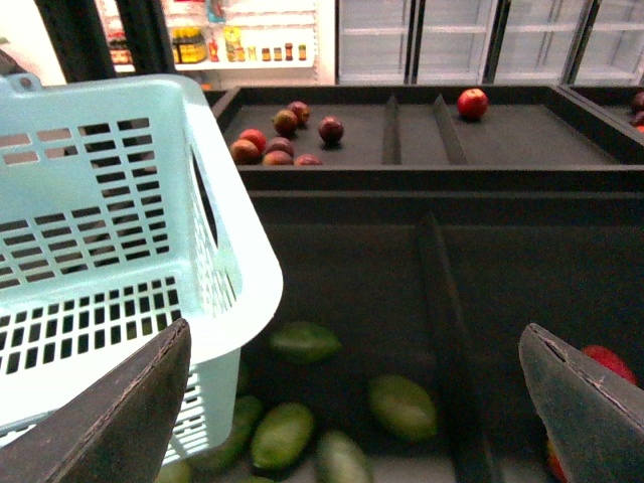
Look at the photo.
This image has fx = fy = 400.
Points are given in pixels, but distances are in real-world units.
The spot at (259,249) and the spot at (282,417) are 29.1 cm apart.
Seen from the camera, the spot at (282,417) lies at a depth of 42.6 cm.
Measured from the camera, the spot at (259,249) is 19.9 cm away.
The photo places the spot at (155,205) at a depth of 38.7 cm.
